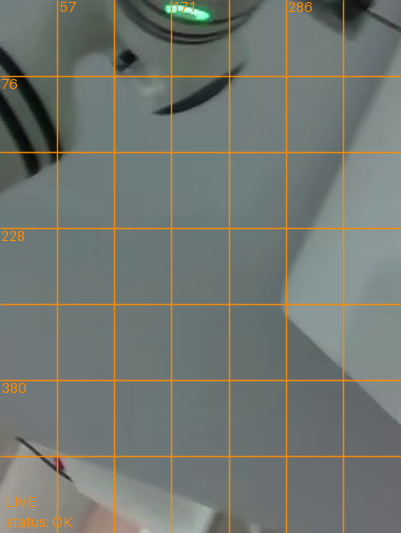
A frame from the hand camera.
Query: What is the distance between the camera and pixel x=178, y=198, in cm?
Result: 76.9
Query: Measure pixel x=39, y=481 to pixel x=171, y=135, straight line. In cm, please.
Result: 382.8
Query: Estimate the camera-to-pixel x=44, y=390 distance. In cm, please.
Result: 78.1
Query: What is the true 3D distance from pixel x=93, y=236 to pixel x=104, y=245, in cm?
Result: 1.0
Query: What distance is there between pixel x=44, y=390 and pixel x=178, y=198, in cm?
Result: 16.5
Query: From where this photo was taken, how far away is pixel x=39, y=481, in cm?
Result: 441.8
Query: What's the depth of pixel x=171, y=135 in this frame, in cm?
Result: 75.7
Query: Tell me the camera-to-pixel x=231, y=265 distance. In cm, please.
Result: 79.0
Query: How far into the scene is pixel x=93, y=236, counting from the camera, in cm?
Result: 76.2
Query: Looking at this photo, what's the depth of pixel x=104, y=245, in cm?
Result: 76.5
